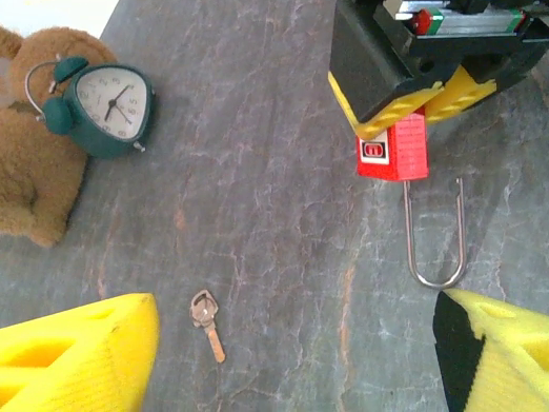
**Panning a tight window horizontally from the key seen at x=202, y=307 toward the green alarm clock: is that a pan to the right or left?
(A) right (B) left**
B

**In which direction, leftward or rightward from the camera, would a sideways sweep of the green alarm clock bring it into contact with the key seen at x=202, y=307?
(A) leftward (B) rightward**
B

